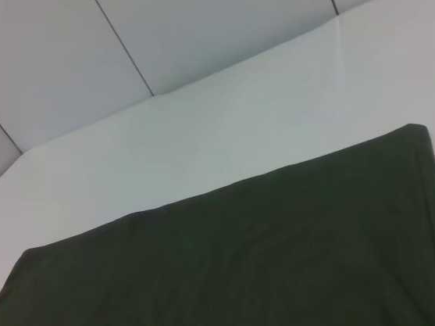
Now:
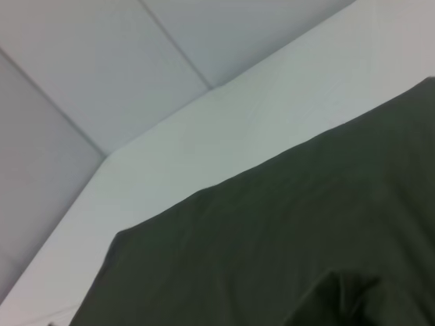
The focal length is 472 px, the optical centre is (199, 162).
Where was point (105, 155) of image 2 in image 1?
[22, 151]
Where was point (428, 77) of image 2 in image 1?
[408, 124]
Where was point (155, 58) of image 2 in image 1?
[94, 52]
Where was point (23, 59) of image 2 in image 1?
out of view
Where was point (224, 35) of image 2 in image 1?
[175, 40]
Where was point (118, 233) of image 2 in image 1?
[26, 251]
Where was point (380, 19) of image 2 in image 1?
[347, 51]
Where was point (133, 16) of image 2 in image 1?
[75, 1]
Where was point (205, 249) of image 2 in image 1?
[135, 291]
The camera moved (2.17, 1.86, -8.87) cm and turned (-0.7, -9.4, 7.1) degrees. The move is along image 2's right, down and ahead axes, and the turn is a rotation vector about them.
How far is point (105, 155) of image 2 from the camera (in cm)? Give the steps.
In image 1: (22, 151)
Lens distortion: small
Without the rotation = (22, 151) rotated by (0.7, 9.4, -7.1) degrees = (105, 162)
Shift in y = 162 - 155 = 7 px, too small to triangulate
Depth ≈ 128.9 cm
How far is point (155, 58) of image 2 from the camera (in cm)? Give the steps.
In image 1: (94, 52)
Lens distortion: small
Without the rotation = (94, 52) rotated by (0.7, 9.4, -7.1) degrees = (160, 58)
Shift in x = 160 - 155 = 5 px, too small to triangulate
Depth ≈ 106.0 cm
